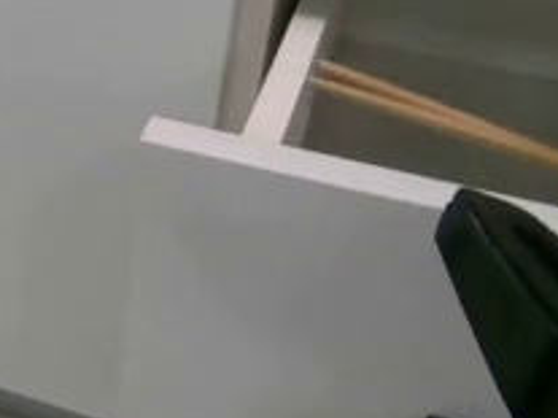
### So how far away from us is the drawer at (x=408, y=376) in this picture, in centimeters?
Its depth is about 37.2 cm.

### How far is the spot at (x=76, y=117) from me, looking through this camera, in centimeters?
It's about 55.4 cm away.

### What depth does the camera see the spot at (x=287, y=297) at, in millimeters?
Roughly 359 mm from the viewpoint.

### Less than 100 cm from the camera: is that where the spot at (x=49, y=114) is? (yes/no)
yes

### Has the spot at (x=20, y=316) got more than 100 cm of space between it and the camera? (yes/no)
no

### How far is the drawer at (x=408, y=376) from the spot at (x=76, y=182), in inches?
It comes to 11.5 in.

